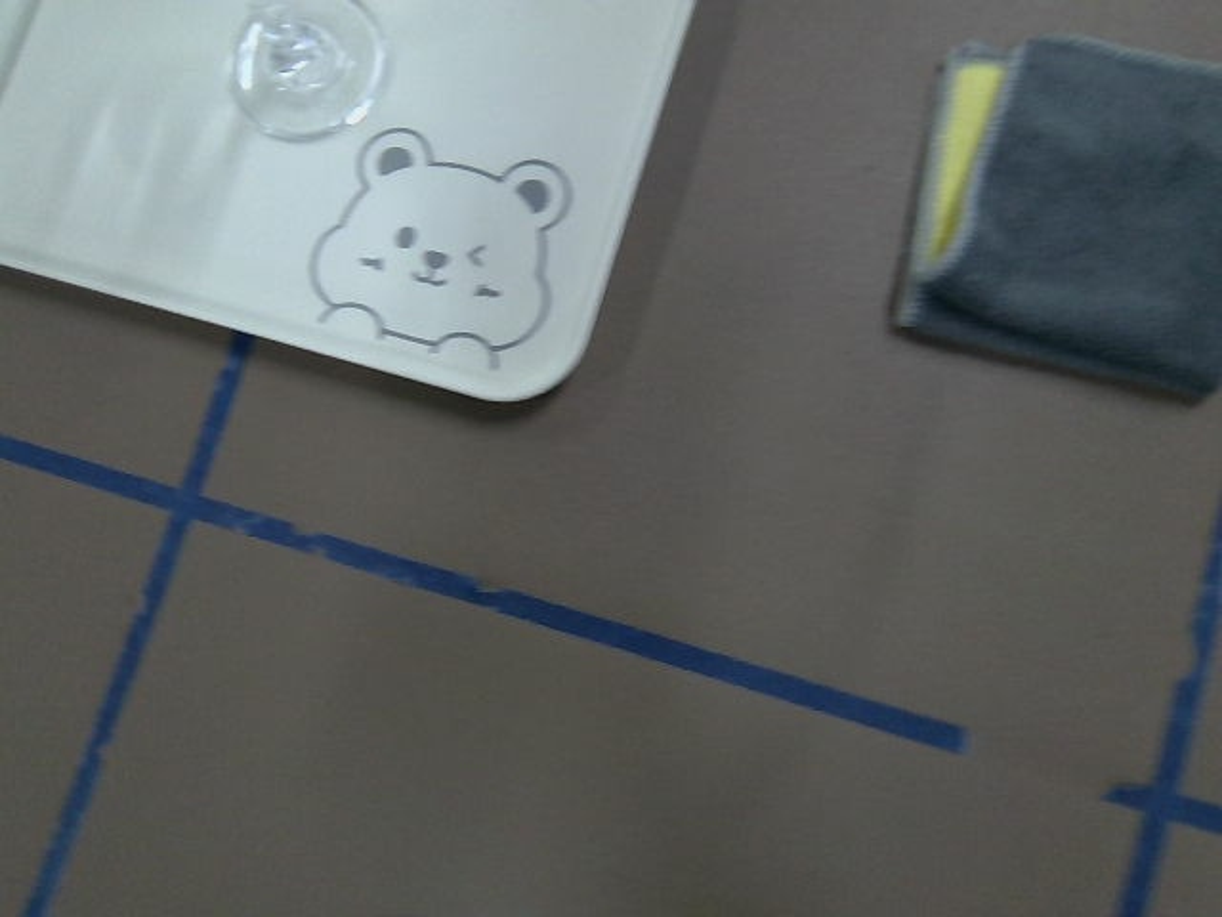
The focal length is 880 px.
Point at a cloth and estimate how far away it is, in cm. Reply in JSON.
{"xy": [1098, 213], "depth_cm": 33.7}
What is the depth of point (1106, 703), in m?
0.325
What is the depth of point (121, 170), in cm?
38.6
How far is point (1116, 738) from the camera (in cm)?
32.3
